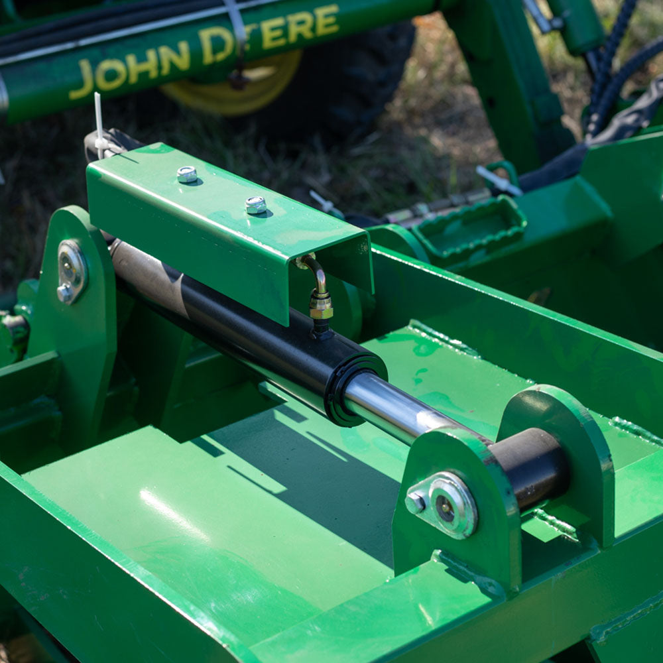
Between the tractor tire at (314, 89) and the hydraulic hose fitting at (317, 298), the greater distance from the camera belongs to the tractor tire.
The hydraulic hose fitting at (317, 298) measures 0.02 m across.
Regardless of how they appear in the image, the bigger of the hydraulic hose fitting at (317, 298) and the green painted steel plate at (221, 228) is the green painted steel plate.
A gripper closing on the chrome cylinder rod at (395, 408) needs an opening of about 0.04 m.
